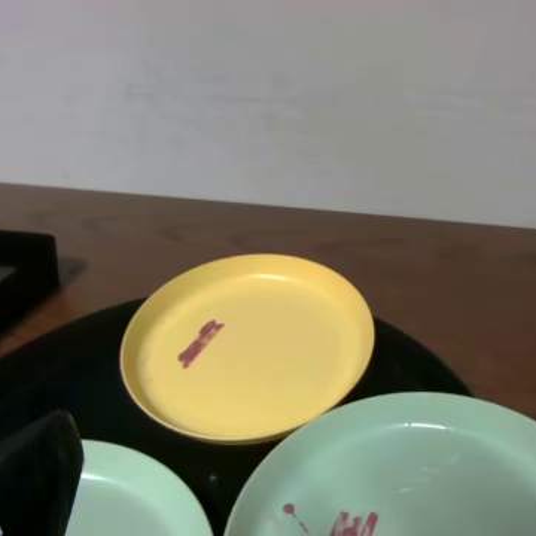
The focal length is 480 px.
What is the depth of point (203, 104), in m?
0.61
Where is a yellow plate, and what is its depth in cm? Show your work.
Position in the image: (250, 335)
Edge pixels: (137, 401), (357, 291)
Apparent size = √((357 - 137)² + (401 - 291)²) = 246 px
True size ≈ 17.8 cm
Distance = focal length · true size / apparent size = 480 · 17.8 / 246 = 34.7 cm
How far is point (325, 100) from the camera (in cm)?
57.2
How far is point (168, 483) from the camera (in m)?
0.26
